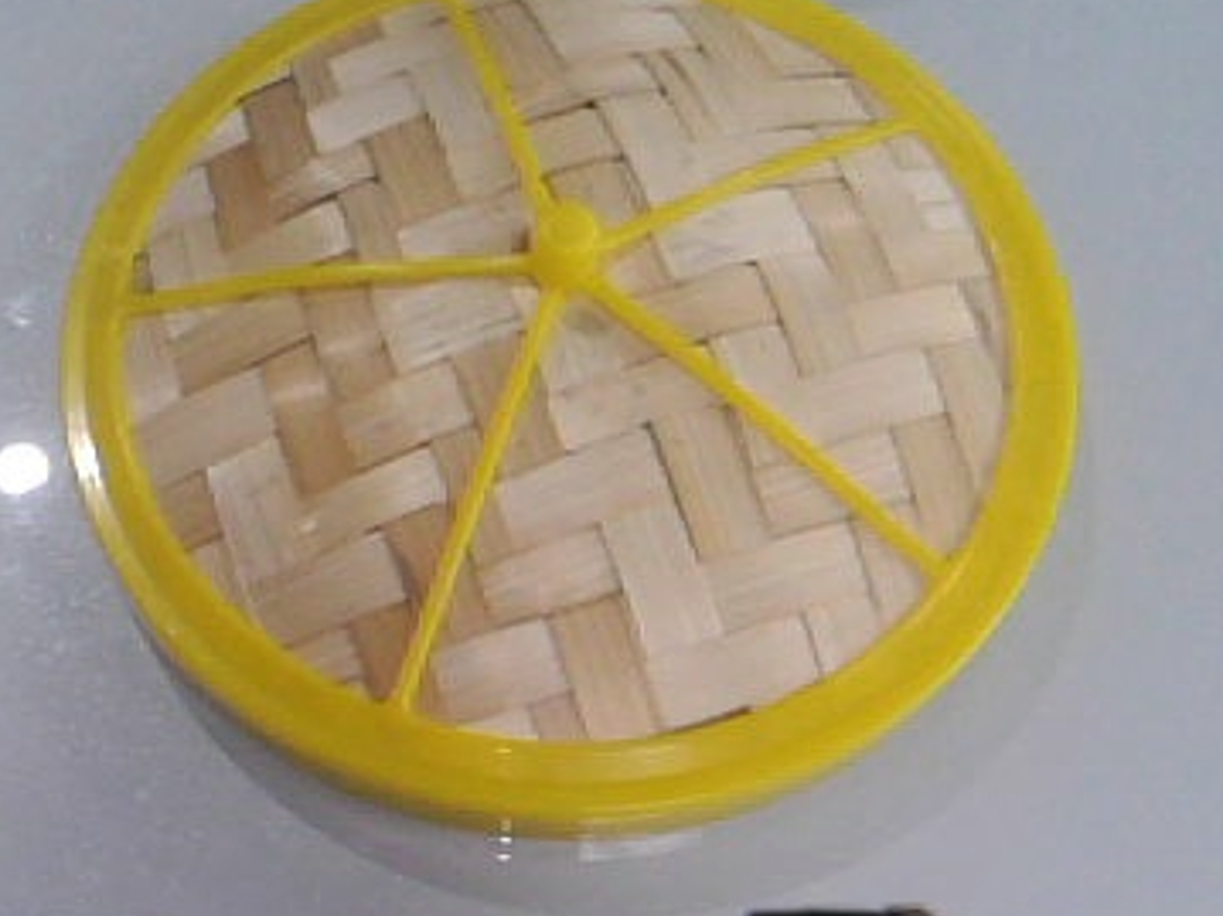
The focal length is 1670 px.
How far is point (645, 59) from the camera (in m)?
0.386
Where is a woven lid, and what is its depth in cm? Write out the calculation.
Pixel: (570, 349)
Edges: (148, 611), (997, 154)
Apparent span = sqrt((997 - 148)^2 + (611 - 154)^2) = 964 px
Physical span: about 21.7 cm
Depth = focal length * physical span / apparent span = 1670 * 21.7 / 964 = 37.6 cm
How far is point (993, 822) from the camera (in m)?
0.338
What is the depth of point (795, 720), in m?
0.327
